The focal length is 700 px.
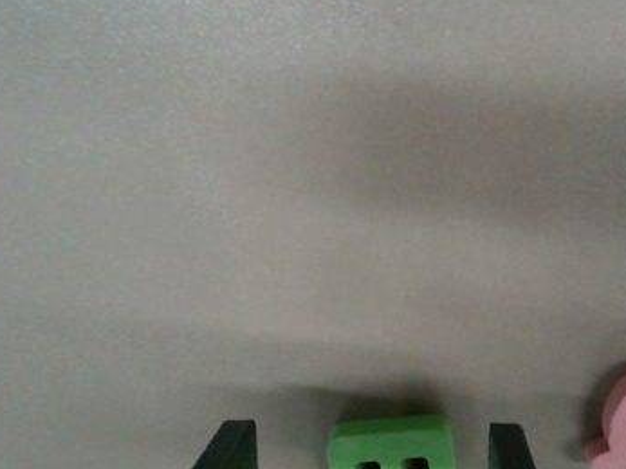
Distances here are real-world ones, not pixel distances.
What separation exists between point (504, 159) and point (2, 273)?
0.418 ft

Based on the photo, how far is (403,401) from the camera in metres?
0.177

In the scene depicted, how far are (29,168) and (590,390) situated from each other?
0.148 m

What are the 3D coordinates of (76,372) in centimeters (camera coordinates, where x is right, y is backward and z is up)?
(-6.0, -19.1, -3.5)

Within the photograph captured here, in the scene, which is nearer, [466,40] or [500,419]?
[466,40]

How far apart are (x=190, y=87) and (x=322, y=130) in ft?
0.105

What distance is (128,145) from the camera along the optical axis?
0.172 m

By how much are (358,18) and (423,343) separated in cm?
7.9

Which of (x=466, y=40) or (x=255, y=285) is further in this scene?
(x=255, y=285)

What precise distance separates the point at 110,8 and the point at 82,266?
6.3cm

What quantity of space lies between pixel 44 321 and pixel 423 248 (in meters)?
0.098

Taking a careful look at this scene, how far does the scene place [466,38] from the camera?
0.152m

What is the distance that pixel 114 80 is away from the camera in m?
0.169

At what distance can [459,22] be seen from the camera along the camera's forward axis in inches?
5.96

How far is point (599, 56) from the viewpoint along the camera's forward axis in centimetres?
14.7

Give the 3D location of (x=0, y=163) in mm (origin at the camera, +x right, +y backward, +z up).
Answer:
(-74, -179, 17)

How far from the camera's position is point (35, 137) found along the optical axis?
6.93 inches

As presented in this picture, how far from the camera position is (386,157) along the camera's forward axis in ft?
0.532

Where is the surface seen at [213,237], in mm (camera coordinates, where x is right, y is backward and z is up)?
(-23, -175, -1)

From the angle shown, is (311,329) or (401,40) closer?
(401,40)

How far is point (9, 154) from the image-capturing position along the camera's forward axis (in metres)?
0.178
